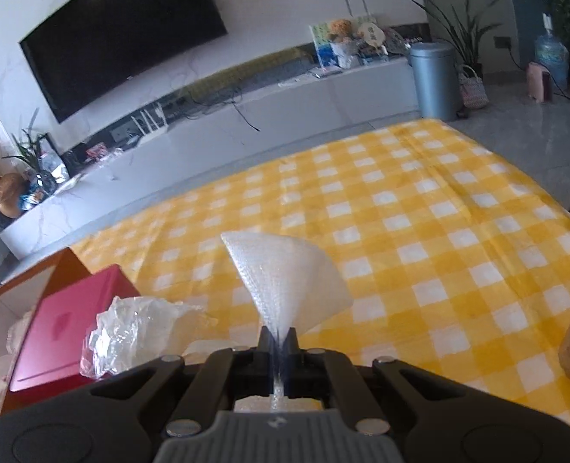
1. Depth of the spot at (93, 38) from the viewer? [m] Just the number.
1.299
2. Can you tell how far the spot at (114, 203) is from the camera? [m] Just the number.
1.759
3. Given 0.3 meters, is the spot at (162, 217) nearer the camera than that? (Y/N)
N
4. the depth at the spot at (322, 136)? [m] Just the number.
1.608
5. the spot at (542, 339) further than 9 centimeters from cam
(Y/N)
Y
